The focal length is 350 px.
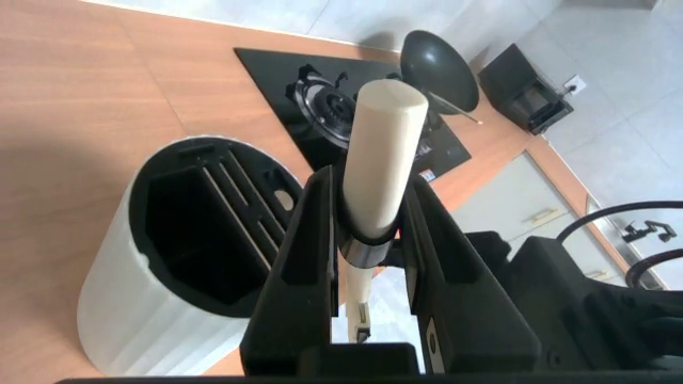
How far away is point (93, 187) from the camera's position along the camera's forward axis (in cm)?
37.4

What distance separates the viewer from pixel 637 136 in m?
1.599

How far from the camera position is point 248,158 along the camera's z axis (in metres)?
0.264

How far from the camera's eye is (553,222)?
63.19 inches

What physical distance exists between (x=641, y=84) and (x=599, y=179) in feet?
1.540

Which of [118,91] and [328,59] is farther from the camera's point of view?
[328,59]

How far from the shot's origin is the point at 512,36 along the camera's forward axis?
1643 millimetres

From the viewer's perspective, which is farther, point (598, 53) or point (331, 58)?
point (598, 53)

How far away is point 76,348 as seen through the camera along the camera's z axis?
29.6 centimetres

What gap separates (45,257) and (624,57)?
211.5 centimetres

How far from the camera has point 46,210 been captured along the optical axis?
1.095ft

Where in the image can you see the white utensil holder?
(117,309)

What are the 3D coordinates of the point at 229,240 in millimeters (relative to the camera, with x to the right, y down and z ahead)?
(-73, 29, 224)

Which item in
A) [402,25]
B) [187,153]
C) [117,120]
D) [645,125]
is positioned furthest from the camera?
[645,125]

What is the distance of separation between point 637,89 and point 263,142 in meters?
1.825

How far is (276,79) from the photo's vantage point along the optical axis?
700 mm

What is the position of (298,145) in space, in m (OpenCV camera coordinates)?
(-0.081, -0.095, 0.647)

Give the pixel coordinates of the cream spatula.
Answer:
[381, 139]

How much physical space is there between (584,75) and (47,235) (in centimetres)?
206.5
